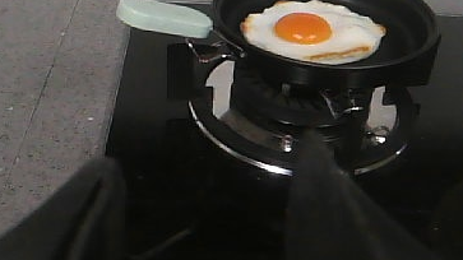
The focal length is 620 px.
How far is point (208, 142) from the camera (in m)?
0.461
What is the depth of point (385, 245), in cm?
8.9
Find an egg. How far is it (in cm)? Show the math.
Position in the image: (311, 31)
Edge pixels: (244, 21), (380, 40)
Size in pixels = √((380 - 244)² + (40 - 21)²) = 137 px
Real size ≈ 10.1 cm
Distance from the camera = focal length · real size / size in pixels = 620 · 10.1 / 137 = 45.7 cm
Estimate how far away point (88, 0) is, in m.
0.640
